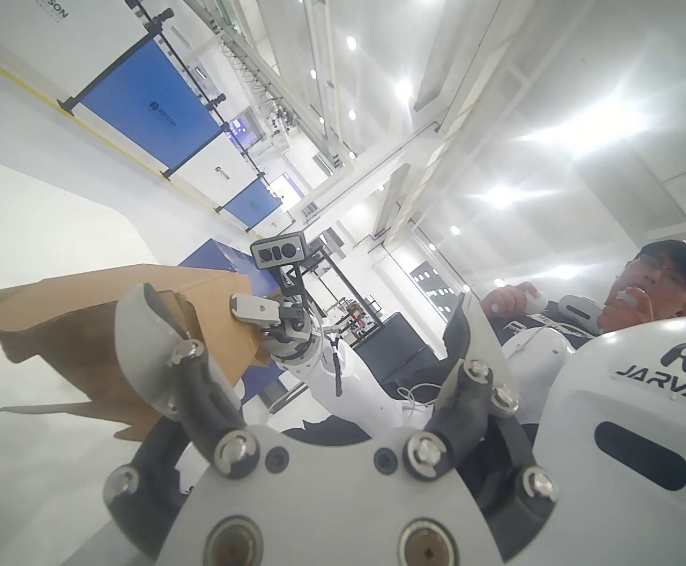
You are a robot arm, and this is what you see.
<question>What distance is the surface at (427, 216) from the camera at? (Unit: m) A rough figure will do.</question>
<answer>About 7.75 m from the camera.</answer>
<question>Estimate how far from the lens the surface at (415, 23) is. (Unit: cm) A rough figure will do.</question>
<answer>Looks like 395 cm.</answer>
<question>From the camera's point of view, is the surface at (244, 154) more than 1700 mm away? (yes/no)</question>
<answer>Yes</answer>
